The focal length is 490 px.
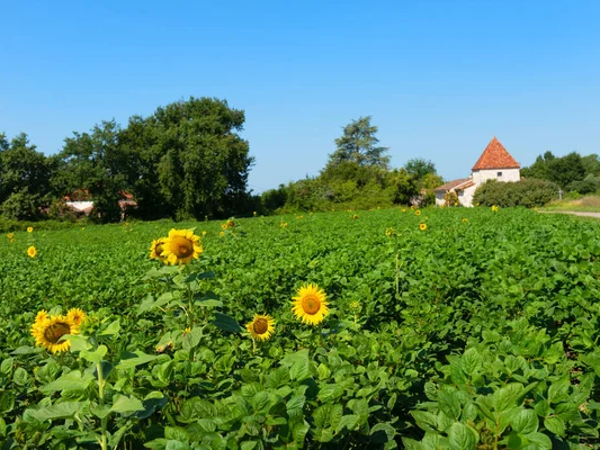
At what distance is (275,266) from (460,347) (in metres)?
2.33

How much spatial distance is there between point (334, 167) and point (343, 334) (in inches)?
2621

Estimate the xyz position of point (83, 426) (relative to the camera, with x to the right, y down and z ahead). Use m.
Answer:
(-0.64, 0.60, 1.48)

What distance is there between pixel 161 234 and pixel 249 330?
17514mm

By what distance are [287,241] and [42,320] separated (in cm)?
788

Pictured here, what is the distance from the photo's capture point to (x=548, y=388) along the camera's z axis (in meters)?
1.38

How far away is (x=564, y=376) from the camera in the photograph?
151 centimetres

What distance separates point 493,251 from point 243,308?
118 inches

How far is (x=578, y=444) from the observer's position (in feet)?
4.30

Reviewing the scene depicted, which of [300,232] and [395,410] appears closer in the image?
[395,410]

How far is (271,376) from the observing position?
4.94 feet

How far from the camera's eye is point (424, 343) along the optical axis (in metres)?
2.36

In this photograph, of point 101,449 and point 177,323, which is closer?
point 101,449

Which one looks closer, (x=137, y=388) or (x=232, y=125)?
(x=137, y=388)

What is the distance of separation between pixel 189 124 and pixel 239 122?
6.97 metres

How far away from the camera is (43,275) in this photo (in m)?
6.24

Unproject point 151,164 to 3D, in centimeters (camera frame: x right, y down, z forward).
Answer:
(-1210, -491, 4058)

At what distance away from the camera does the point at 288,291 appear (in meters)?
4.83

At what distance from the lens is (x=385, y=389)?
174 centimetres

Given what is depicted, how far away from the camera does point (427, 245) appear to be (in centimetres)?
690

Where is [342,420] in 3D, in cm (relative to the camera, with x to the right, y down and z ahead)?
(12, 53, 133)

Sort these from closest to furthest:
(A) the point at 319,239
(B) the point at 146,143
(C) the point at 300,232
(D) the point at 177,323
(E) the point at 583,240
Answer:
(D) the point at 177,323 < (E) the point at 583,240 < (A) the point at 319,239 < (C) the point at 300,232 < (B) the point at 146,143

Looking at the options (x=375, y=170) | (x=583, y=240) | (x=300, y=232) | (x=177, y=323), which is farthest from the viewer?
(x=375, y=170)
